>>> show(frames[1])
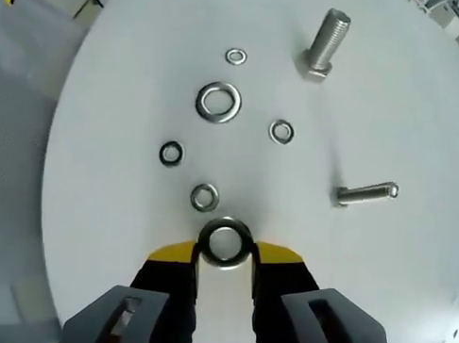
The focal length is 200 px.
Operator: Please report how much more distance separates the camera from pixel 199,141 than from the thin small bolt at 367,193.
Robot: 0.041 m
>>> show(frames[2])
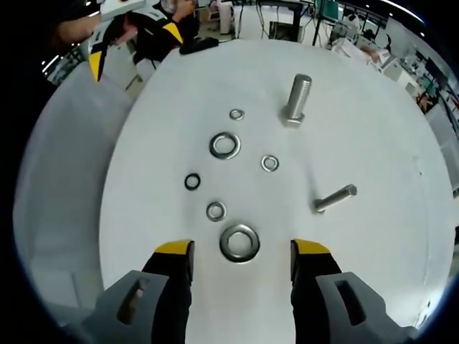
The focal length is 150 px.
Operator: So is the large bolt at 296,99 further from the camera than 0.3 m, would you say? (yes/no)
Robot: no
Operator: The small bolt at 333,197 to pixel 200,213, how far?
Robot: 0.119 m
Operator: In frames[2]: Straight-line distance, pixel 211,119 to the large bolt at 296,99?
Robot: 0.106 m
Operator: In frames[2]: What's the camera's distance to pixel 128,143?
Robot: 0.182 m
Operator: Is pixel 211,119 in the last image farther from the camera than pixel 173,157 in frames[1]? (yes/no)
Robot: yes
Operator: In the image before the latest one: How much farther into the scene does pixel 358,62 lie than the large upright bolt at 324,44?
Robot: 0.045 m
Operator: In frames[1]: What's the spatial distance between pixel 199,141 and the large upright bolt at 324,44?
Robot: 0.121 m
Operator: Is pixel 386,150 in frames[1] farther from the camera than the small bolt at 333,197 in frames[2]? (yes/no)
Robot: yes
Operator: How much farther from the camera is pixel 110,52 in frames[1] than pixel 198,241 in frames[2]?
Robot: 0.030 m
